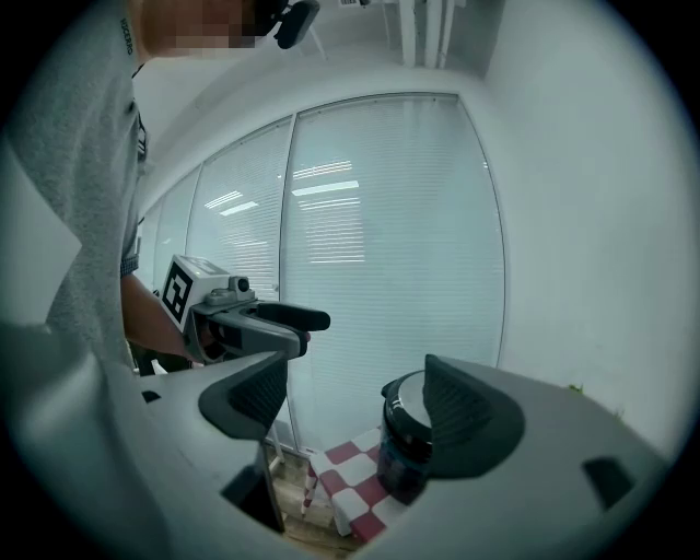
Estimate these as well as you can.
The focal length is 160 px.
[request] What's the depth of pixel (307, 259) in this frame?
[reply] ~0.791 m
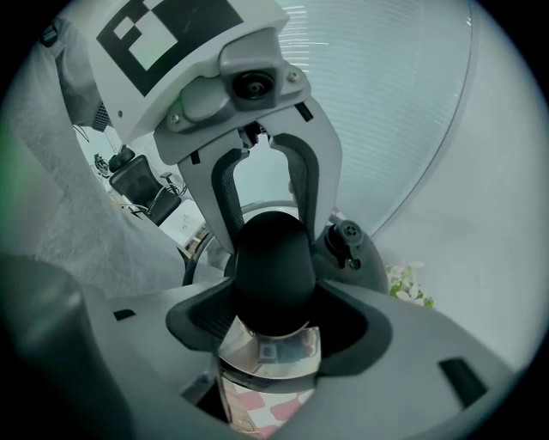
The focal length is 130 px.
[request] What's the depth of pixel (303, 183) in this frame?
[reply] ~0.099 m
